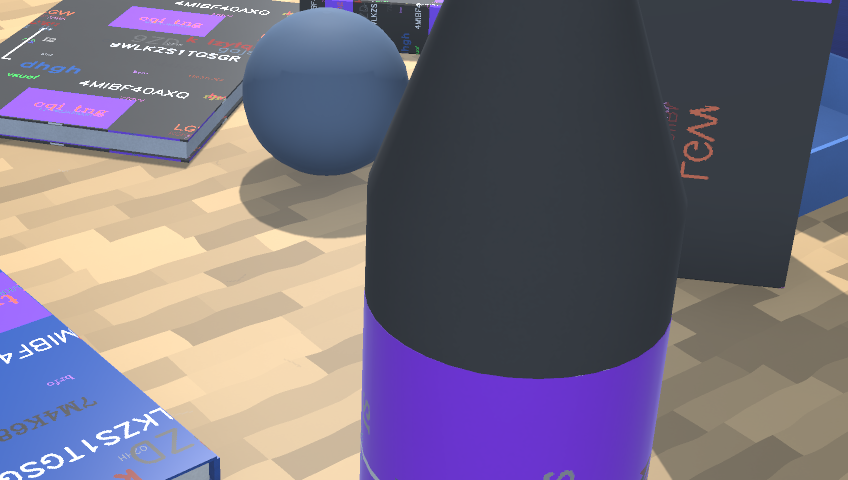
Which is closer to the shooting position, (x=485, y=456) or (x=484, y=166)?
(x=484, y=166)

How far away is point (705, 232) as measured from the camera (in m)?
0.497

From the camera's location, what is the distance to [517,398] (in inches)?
9.52

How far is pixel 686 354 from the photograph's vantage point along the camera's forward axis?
18.18 inches

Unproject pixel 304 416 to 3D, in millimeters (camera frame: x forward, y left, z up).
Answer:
(421, 37, -55)

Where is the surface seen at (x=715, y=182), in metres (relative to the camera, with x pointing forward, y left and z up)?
(0.487, -0.105, 0.021)

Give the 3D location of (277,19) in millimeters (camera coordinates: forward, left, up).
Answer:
(711, 77, 116)

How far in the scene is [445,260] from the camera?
23.4cm

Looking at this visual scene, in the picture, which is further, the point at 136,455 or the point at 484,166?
the point at 136,455

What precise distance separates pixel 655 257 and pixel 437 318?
0.040 meters

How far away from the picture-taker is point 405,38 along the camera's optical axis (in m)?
0.700

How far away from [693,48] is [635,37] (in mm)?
242

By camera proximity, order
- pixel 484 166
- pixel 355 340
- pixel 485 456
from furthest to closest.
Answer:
pixel 355 340 → pixel 485 456 → pixel 484 166

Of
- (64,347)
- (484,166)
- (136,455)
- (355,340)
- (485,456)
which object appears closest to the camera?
(484,166)

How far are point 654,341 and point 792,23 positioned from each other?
0.239m

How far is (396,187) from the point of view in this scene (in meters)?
0.240

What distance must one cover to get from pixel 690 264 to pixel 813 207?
0.088 meters

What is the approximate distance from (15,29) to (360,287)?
318 mm

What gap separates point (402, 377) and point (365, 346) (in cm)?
1.6

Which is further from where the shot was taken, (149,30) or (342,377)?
(149,30)

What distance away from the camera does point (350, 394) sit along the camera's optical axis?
17.04 inches

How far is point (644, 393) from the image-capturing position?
25.5cm

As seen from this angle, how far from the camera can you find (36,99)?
60.5 centimetres
